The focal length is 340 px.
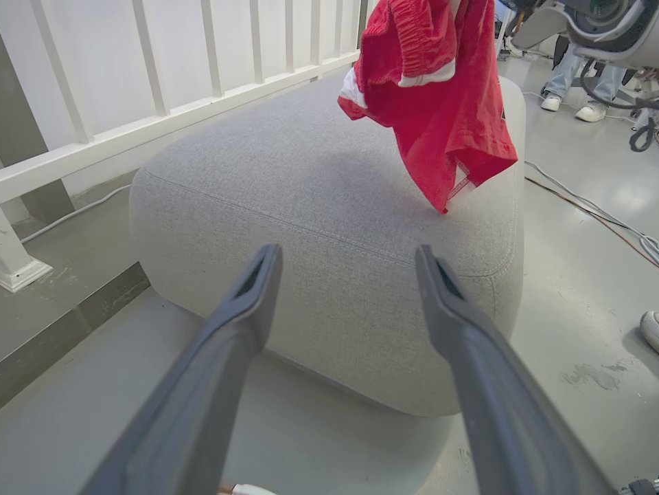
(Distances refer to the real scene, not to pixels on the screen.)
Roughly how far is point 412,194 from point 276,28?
39.52 inches

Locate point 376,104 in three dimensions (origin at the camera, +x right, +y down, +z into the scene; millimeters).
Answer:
(43, -132, 303)

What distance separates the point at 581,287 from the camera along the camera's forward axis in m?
0.796

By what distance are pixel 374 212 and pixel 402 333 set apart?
133mm

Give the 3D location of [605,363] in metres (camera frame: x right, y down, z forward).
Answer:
(0.541, 0.227, 0.633)

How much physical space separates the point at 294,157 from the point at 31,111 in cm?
62.7

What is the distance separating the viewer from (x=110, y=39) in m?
0.794

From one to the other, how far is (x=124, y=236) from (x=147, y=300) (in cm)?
15.1

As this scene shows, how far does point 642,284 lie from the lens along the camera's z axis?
82.5cm

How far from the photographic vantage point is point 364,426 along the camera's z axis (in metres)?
0.517

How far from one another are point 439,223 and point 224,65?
94.8 centimetres

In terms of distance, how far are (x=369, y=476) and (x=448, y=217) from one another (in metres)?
0.372

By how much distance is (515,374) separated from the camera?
2.59 inches

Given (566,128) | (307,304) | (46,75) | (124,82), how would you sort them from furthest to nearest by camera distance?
(566,128), (124,82), (46,75), (307,304)

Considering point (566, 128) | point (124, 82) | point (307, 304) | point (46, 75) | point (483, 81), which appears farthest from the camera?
point (566, 128)

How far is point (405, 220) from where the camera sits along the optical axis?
1.189 ft

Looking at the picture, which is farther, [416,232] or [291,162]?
[291,162]

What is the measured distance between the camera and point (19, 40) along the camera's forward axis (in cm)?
62.3

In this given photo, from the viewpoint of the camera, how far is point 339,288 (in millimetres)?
361

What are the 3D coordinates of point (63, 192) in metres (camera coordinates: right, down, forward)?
(-0.617, -0.128, 0.768)

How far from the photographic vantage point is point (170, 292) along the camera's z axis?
51.4 centimetres

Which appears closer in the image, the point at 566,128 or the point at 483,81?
the point at 483,81

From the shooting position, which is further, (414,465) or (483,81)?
(414,465)
